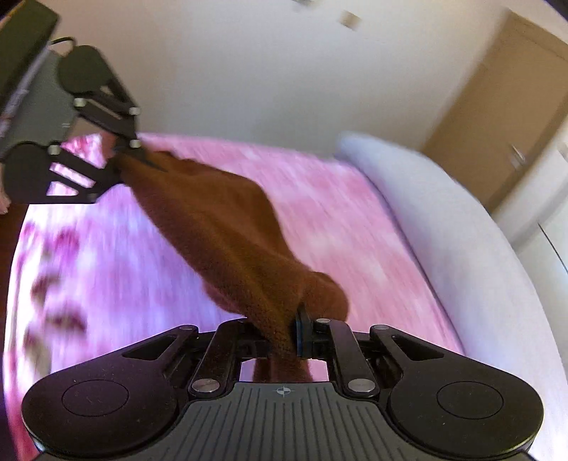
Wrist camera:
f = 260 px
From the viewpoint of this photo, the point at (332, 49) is 41.1 inches away.
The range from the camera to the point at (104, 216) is 11.9 inches.
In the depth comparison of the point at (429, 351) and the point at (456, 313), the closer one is the point at (429, 351).
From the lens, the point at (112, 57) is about 27.4 inches away.
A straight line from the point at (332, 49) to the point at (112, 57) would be 41.0 inches long.
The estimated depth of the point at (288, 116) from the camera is 51.2 inches.
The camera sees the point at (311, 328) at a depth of 3.8 inches.
